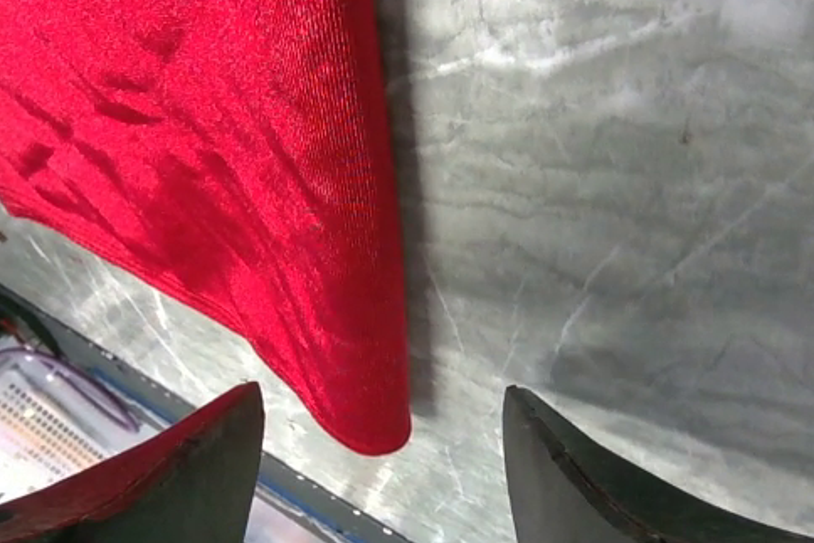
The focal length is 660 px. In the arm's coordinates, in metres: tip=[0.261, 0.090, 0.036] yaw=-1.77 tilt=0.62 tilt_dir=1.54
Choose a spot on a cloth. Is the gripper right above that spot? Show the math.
Cloth: pixel (160, 88)
Spot straight below the gripper: (442, 324)
Error right in the image ≈ -0.075 m
Error up in the image ≈ 0.040 m
Image right, in the arm's axes = (cos(yaw), sin(yaw)) = (cos(-1.77), sin(-1.77)) = (-0.198, -0.980)
Image up, in the arm's axes = (-sin(yaw), cos(yaw)) = (0.980, -0.198)
Move = error right × image right + error up × image up = -0.075 × (-0.198, -0.980) + 0.040 × (0.980, -0.198) = (0.054, 0.066) m
Goal = tip + move = (0.261, 0.090) + (0.054, 0.066) = (0.315, 0.156) m
Length of the move = √(0.054² + 0.066²) = 0.085 m
Lined up (within 0.02 m)? 0.085 ≥ 0.02, so no
